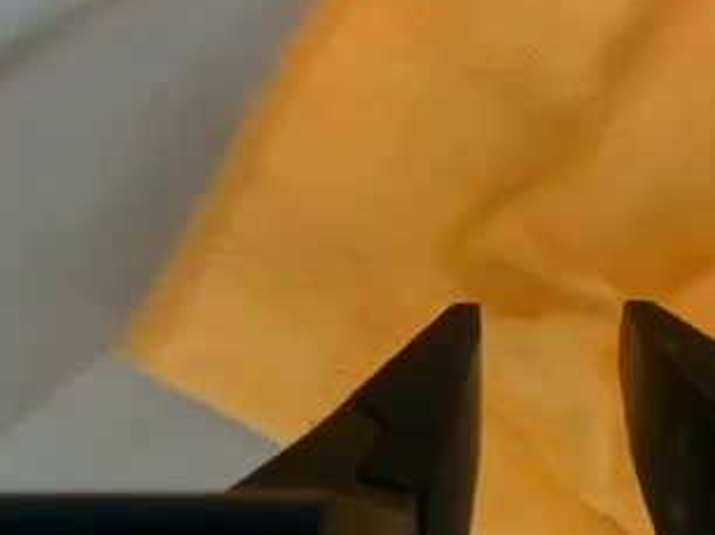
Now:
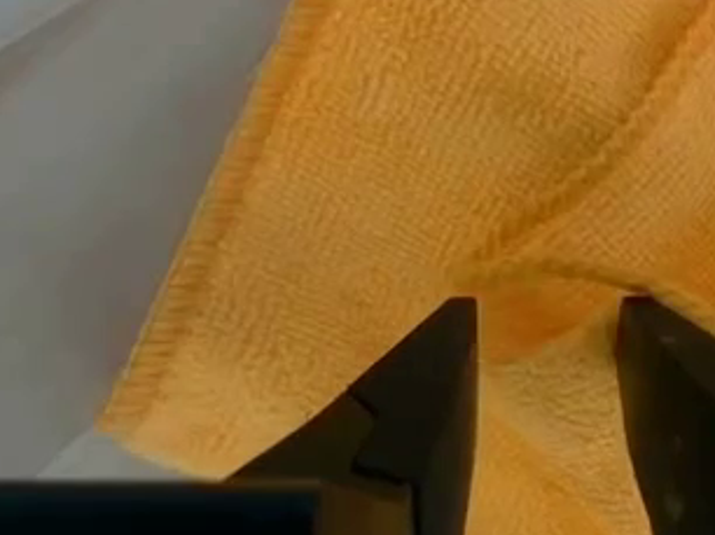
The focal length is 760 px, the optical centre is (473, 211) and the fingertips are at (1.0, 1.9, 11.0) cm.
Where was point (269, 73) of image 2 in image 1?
[290, 55]
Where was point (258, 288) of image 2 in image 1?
[269, 237]
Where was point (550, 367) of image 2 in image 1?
[527, 321]
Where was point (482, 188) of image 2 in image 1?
[468, 160]
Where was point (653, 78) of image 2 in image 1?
[619, 75]
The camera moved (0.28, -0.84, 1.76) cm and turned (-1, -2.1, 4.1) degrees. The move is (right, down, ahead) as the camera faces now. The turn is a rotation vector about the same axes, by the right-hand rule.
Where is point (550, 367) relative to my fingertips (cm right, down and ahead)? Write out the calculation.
Match in image 1: (527, 321)
Lens distortion: small
Corrected for the turn = (527, 321) rotated by (1, 2.1, -4.1) degrees = (562, 303)
Disparity in y = 303 − 367 = -64 px
Pixels from centre = 303 − 211 = 92 px
Depth = (focal length × move down − pixels from centre × move ahead) ÷ disparity = (760 × (-0.84) − 92 × 1.76) ÷ (-64) = (-638.4 − 161.92) ÷ (-64) = -800.32 ÷ (-64) = 12.5 cm
Right of the camera = (x − centre x) × depth ÷ focal length = (550 − 473) × 12.5 ÷ 760 = 1.3 cm
Down from the camera = (y − centre y) × depth ÷ focal length = (367 − 211) × 12.5 ÷ 760 = 2.6 cm
Offset = (right, down, depth) − fingertips = (1.3, 2.6, 12.5) − (1.0, 1.9, 11.0) = (0.3, 0.7, 1.5) cm
Between the fingers? maybe
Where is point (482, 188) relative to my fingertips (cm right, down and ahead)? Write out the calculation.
Match in image 1: (468, 160)
Lens distortion: small
Corrected for the turn = (468, 160) rotated by (1, 2.1, -4.1) degrees = (492, 146)
Disparity in y = 146 − 188 = -42 px
Pixels from centre = 146 − 211 = -65 px
Depth = (focal length × move down − pixels from centre × move ahead) ÷ disparity = (760 × (-0.84) − (-65) × 1.76) ÷ (-42) = (-638.4 − (-114.4)) ÷ (-42) = -524 ÷ (-42) = 12.5 cm
Right of the camera = (x − centre x) × depth ÷ focal length = (482 − 473) × 12.5 ÷ 760 = 0.1 cm
Down from the camera = (y − centre y) × depth ÷ focal length = (188 − 211) × 12.5 ÷ 760 = -0.4 cm
Offset = (right, down, depth) − fingertips = (0.1, -0.4, 12.5) − (1.0, 1.9, 11.0) = (-0.9, -2.3, 1.5) cm
Between the fingers? no
